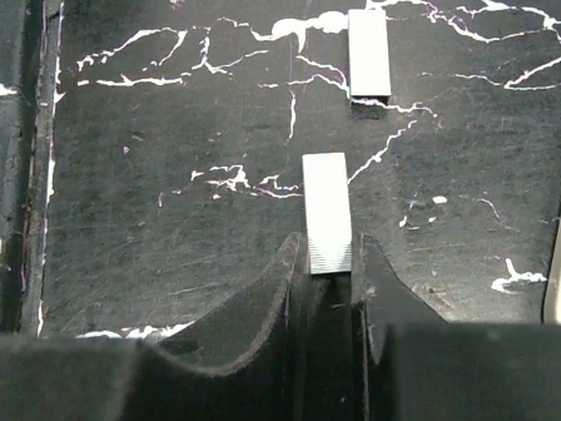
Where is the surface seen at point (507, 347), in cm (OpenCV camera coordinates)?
(1.4, 0.9, 3.2)

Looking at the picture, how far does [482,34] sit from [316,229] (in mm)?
89

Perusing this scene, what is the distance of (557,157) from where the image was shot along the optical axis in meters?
0.158

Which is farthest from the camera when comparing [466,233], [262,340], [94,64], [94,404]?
[94,64]

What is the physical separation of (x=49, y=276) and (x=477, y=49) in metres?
0.148

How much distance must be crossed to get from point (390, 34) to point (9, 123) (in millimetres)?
124

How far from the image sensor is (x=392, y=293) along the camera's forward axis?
9.7 cm

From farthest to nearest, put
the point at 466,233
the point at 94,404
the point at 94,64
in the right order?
the point at 94,64
the point at 466,233
the point at 94,404

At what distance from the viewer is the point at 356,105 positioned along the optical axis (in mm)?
169

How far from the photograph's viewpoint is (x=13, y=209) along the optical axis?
0.172m

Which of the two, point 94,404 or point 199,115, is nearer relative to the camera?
point 94,404

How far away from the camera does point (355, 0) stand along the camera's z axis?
18.2 centimetres

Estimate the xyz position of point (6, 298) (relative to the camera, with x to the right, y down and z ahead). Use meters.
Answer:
(-0.074, 0.024, 0.163)

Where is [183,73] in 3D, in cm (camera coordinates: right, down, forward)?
(-3.0, -4.4, 17.7)

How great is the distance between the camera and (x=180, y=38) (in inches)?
7.16

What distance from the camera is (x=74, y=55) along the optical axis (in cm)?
18.3

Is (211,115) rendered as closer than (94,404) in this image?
No

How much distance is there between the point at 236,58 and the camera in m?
0.178

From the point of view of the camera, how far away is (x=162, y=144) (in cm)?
17.0

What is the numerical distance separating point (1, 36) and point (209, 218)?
0.097 metres

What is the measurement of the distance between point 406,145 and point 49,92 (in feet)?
0.371

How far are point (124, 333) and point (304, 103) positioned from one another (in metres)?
0.084
